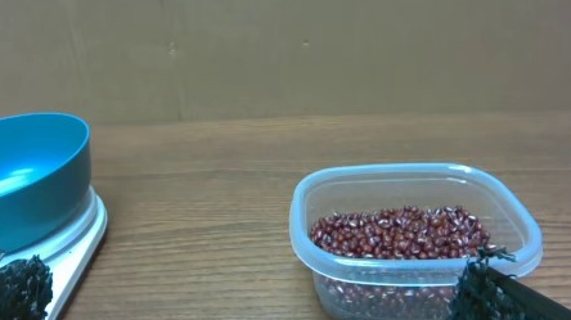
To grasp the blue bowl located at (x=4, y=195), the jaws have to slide left.
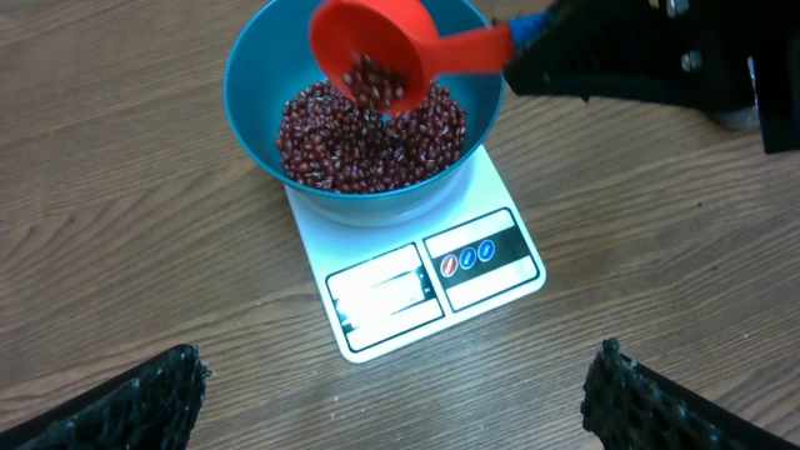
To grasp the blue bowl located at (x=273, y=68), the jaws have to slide left.
